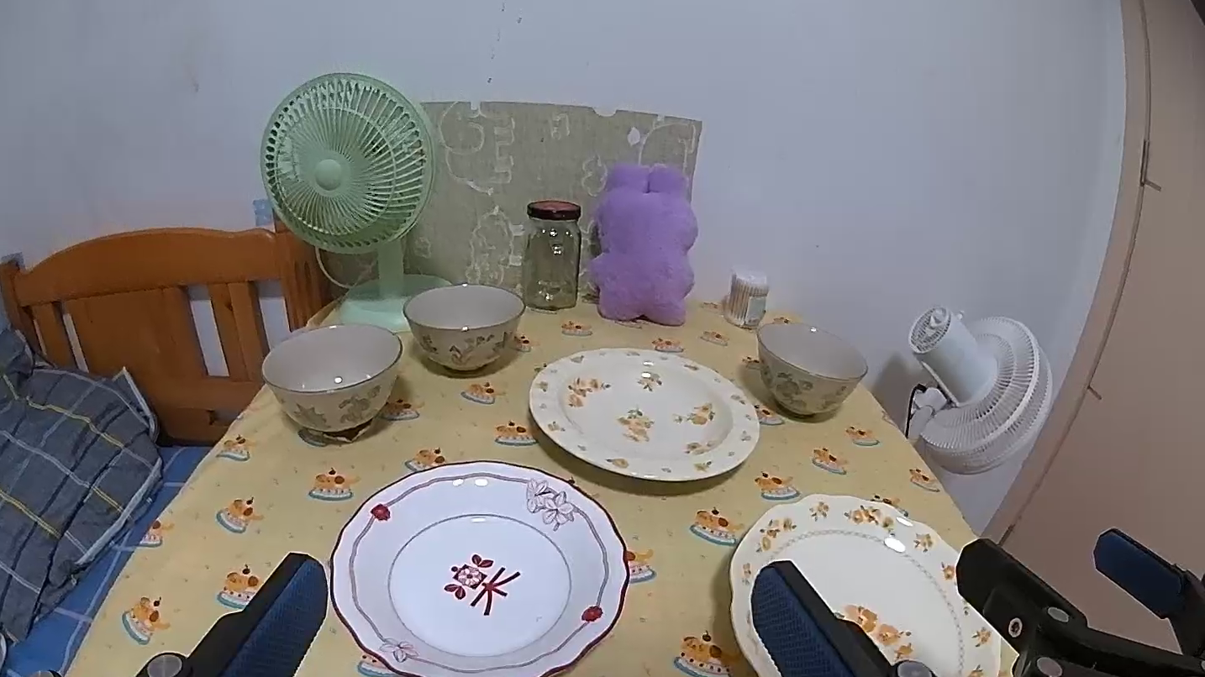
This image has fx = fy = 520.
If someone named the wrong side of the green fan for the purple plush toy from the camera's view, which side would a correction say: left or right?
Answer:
right
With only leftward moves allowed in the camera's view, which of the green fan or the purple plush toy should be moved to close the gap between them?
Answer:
the purple plush toy
